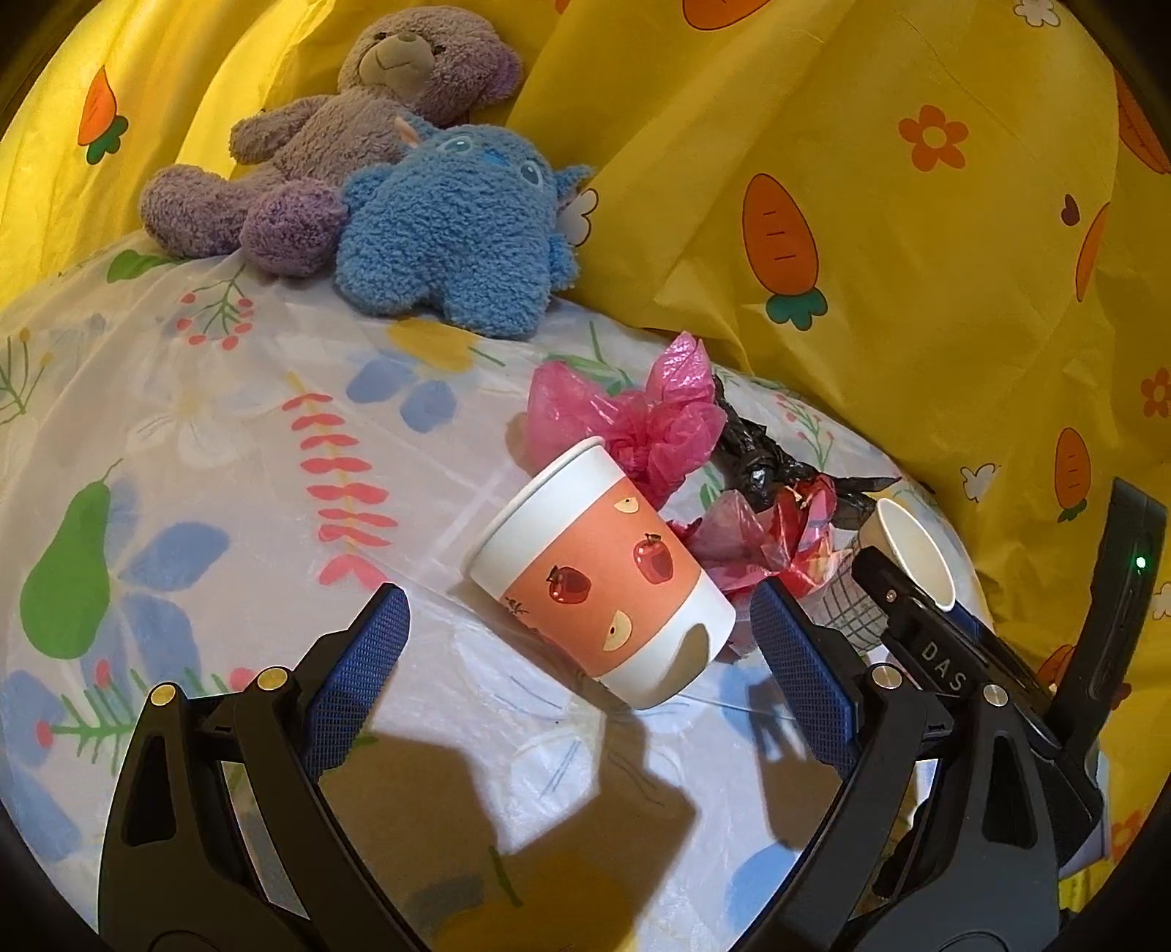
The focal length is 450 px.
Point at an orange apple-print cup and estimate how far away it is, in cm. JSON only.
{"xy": [608, 579], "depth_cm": 13.1}
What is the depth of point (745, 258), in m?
0.394
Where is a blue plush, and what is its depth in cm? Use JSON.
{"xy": [454, 228], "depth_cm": 27.2}
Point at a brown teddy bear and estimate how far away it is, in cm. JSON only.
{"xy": [352, 132], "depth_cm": 29.2}
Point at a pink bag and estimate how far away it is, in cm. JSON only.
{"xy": [645, 425], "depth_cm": 18.6}
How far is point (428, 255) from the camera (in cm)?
27.4
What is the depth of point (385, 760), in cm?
10.9
